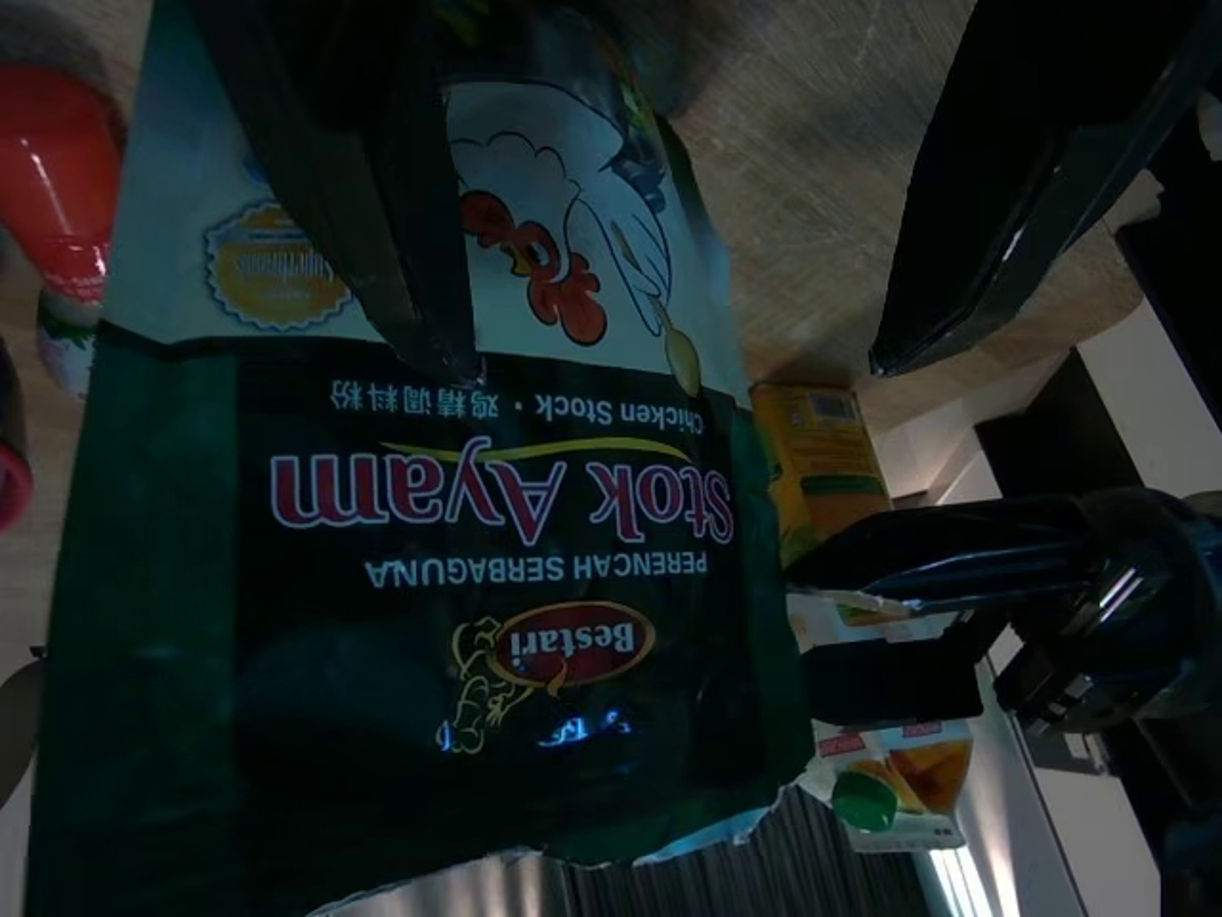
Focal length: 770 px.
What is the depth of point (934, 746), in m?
0.348
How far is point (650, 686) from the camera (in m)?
0.145
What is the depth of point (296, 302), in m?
0.126
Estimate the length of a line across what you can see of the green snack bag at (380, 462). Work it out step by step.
Actual size ≈ 14.2 cm
Opposite edges: (79, 457), (766, 470)
Apparent size = √((766 - 79)² + (470 - 457)²) = 687 px
